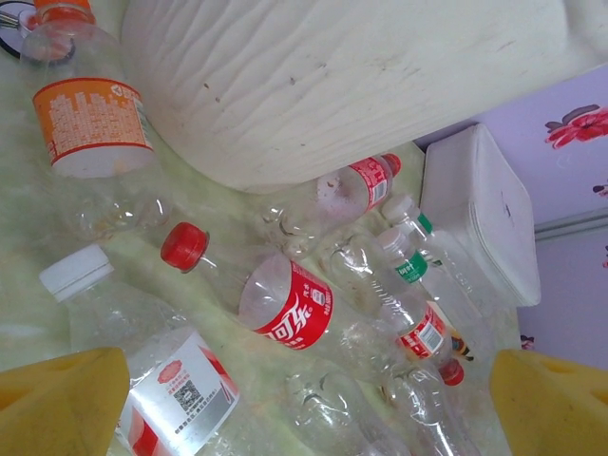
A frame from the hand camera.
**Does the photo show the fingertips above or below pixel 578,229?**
below

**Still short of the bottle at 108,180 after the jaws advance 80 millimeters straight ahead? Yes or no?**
yes

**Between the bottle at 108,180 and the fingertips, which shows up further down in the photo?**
the fingertips

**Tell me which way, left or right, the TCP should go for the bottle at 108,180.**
left

